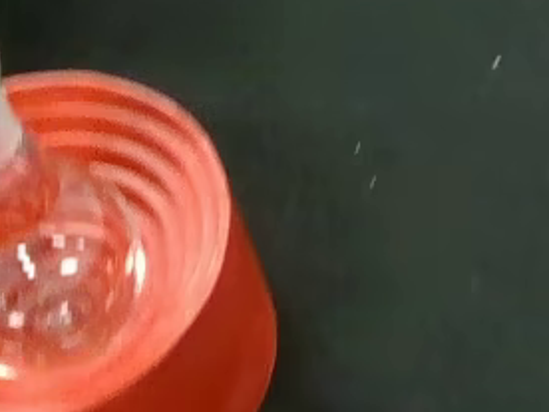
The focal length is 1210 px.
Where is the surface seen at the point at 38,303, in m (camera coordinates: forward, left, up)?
(0.250, 0.048, -0.020)

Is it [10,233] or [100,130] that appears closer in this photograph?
[10,233]

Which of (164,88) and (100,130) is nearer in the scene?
(100,130)

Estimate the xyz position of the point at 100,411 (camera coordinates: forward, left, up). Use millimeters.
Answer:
(228, 32, -38)

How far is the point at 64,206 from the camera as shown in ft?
0.81

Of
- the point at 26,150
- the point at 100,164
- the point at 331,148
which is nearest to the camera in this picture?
the point at 26,150

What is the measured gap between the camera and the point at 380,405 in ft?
0.88

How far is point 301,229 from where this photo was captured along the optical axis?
0.30 metres

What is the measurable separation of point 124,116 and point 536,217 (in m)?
0.10

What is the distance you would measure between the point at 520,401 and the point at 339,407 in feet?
0.13

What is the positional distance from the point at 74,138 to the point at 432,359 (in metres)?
0.10

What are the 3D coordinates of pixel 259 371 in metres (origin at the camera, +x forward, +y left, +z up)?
(0.271, 0.003, -0.037)

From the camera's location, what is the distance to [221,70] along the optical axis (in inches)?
13.44

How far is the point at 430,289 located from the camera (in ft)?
0.94

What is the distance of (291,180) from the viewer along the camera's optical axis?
313mm

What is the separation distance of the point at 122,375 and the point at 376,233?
0.297 ft

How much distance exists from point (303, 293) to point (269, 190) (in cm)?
3.4

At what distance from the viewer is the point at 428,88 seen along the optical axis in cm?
32.5

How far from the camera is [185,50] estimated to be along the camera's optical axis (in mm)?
349

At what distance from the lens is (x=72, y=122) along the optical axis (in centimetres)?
27.9

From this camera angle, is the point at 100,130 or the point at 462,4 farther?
the point at 462,4

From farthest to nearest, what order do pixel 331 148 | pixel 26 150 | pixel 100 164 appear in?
pixel 331 148
pixel 100 164
pixel 26 150

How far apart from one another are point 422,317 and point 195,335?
0.07 m
